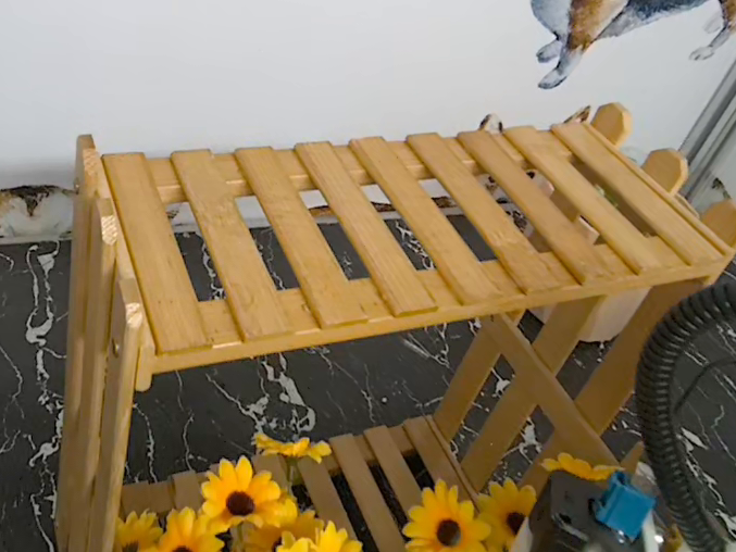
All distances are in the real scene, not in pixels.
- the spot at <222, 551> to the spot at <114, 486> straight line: 5.0 centimetres
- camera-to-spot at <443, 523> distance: 35.1 centimetres
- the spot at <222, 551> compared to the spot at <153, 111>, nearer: the spot at <222, 551>
